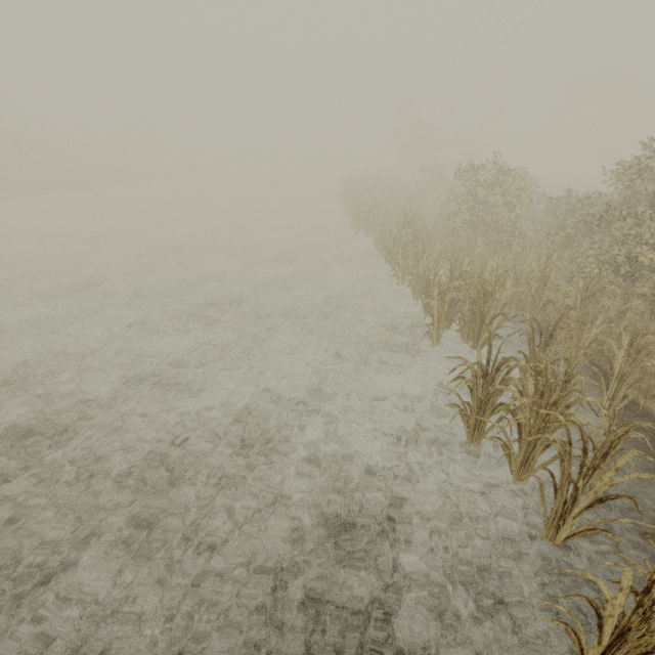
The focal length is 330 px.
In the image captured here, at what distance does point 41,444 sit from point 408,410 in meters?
5.80

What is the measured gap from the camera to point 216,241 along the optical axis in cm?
1614

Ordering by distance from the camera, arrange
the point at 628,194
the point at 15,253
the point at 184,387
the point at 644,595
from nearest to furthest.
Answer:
the point at 644,595 < the point at 184,387 < the point at 628,194 < the point at 15,253

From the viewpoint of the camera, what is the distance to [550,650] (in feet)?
9.66

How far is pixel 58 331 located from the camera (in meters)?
8.04

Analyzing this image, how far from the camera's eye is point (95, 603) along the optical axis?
325cm

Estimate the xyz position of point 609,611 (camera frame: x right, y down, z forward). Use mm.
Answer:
(2062, 2077, 2395)

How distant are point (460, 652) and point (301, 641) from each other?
1.43m

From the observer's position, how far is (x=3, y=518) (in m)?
3.99

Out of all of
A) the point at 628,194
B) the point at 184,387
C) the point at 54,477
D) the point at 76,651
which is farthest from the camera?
the point at 628,194

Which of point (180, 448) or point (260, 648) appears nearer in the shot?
point (260, 648)

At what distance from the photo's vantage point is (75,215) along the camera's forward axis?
22906 mm

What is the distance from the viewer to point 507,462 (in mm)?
4707

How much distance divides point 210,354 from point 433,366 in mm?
4781

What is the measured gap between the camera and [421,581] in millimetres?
3422

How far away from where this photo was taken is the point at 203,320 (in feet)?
28.1

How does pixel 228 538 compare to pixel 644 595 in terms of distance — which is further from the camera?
pixel 228 538

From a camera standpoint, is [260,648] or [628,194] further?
[628,194]

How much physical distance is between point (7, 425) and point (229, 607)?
4.87m

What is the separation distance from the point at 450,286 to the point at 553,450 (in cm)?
378

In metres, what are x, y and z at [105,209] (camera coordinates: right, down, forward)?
(-17.15, -9.15, 25.34)

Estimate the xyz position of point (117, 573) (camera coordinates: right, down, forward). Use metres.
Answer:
(-2.23, 2.61, 3.47)
